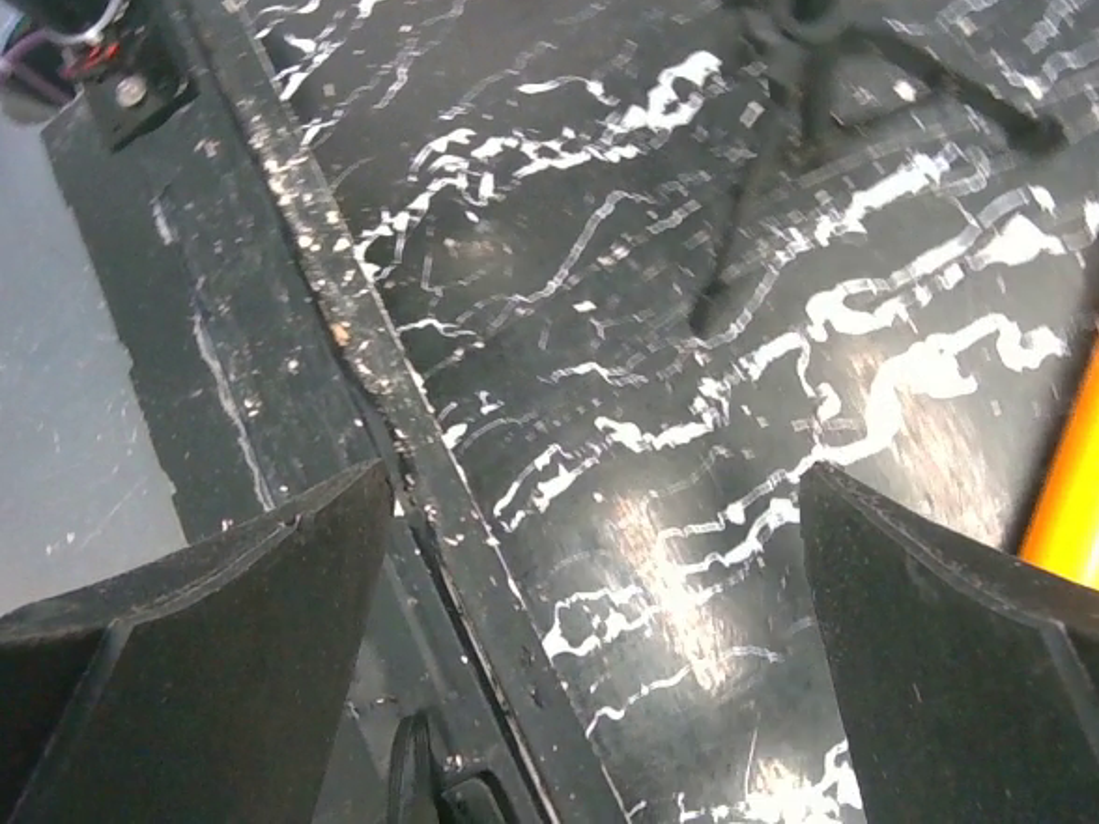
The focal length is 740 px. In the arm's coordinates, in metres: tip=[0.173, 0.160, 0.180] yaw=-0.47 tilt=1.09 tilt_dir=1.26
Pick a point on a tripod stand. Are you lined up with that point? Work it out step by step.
Tripod stand: at (799, 38)
Spot straight below the gripper: (711, 508)
Gap right in the picture: about 0.047 m
Gap up in the picture: about 0.139 m
Picture right, in the arm's axes = (cos(yaw), sin(yaw)) = (cos(-0.47), sin(-0.47)) = (0.892, -0.453)
Picture up, in the arm's axes = (-sin(yaw), cos(yaw)) = (0.453, 0.892)
Move = gap right * picture right + gap up * picture up = 0.047 * (0.892, -0.453) + 0.139 * (0.453, 0.892) = (0.105, 0.103) m
New position = tip + move = (0.173, 0.160) + (0.105, 0.103) = (0.278, 0.263) m
Length of the move = sqrt(0.105^2 + 0.103^2) = 0.147 m
Lined up (within 0.02 m)? 0.147 >= 0.02, so no
